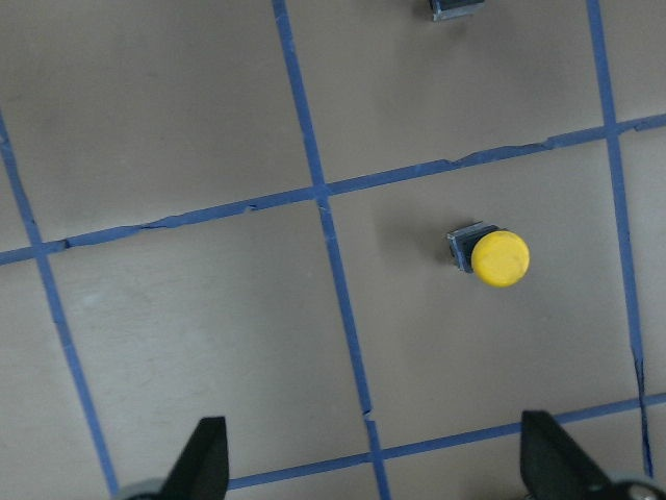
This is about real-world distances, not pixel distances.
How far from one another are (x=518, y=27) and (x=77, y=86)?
1.141ft

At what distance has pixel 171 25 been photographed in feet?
1.221

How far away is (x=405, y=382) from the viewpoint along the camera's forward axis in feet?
1.386

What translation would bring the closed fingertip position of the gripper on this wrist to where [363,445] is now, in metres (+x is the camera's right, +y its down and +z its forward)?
(0.014, 0.117, 0.272)

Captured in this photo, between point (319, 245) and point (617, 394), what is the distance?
0.964ft

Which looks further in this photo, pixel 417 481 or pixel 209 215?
pixel 417 481

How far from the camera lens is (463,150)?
0.390 m

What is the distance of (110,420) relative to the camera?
0.426 m

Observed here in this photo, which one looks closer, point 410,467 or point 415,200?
point 415,200

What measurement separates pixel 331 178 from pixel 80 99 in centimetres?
20.7

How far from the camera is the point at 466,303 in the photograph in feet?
1.349

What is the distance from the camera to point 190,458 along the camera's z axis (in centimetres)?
12.0

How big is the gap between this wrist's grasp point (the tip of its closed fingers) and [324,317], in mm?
253

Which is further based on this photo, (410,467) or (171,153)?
(410,467)

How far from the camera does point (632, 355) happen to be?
0.420 meters

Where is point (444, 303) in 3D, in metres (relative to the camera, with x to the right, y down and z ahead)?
(0.093, 0.045, 0.411)

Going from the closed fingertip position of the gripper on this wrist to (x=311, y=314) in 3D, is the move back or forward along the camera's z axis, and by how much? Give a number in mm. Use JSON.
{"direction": "forward", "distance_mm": 251}

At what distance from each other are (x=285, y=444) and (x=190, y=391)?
9.6 cm

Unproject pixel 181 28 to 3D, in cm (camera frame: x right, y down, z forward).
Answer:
(-11.8, -17.1, 37.3)

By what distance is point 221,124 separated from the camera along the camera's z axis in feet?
1.263

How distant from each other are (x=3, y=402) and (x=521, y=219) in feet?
1.554

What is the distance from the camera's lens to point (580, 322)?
0.415 meters

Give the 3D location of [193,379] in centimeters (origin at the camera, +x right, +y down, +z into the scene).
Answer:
(-12.3, 11.3, 42.1)

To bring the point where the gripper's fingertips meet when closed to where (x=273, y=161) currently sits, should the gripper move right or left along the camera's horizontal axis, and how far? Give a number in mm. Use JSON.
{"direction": "left", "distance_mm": 62}

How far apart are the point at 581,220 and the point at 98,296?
408 mm
